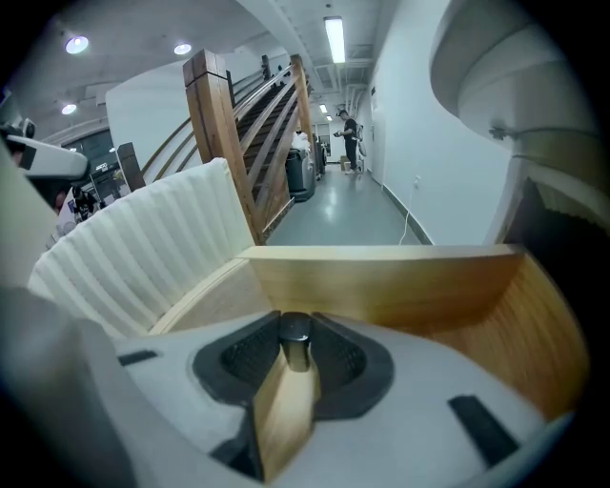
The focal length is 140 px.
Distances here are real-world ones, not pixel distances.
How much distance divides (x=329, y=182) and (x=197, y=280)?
3.105m

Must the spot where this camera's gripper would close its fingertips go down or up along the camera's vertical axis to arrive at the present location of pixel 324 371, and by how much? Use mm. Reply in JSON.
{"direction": "down", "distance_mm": 38}

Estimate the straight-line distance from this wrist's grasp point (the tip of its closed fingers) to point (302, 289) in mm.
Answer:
22

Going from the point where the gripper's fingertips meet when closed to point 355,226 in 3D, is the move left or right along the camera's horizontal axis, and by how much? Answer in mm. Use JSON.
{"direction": "right", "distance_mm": 574}

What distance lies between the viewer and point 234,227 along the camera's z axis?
4.31 inches

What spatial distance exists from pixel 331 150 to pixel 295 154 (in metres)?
3.066

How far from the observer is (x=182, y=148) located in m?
1.399

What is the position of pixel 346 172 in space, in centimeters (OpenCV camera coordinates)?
(128.9, -185.9, 336.9)

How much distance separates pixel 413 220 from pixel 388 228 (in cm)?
24.9

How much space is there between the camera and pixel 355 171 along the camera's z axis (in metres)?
3.381

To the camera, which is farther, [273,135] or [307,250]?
[273,135]

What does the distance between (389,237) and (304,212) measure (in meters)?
0.990

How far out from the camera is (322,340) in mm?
87

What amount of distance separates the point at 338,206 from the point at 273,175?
2.902ft

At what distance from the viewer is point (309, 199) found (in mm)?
2065

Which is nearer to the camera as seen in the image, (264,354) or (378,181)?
(264,354)

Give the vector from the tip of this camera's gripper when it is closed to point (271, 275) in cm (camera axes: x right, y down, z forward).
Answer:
(-1.4, -2.8, 0.9)

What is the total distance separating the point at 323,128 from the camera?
3714 mm

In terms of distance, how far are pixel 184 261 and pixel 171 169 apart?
2.189 m

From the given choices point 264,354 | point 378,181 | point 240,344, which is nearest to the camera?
point 240,344

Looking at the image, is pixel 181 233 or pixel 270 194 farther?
pixel 270 194

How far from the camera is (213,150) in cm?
55.0

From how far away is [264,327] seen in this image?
8.5 cm

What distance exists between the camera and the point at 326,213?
159.5cm

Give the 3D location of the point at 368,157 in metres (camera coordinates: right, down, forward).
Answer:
(1.805, -2.192, 3.063)

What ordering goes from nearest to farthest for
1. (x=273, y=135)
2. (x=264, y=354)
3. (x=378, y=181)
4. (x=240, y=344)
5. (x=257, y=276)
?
(x=240, y=344) → (x=264, y=354) → (x=257, y=276) → (x=273, y=135) → (x=378, y=181)

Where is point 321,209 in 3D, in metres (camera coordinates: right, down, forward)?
(0.311, -0.443, 1.733)
